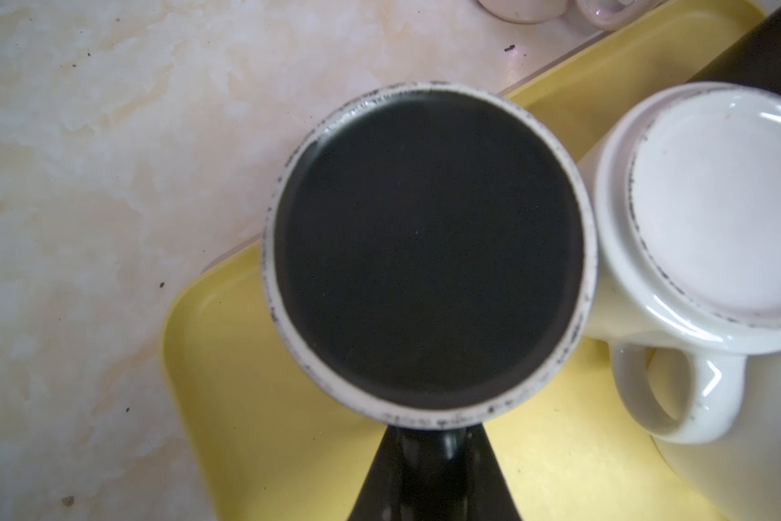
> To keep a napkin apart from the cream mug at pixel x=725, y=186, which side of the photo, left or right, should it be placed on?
left
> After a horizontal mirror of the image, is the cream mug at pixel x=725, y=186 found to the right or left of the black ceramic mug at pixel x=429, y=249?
left
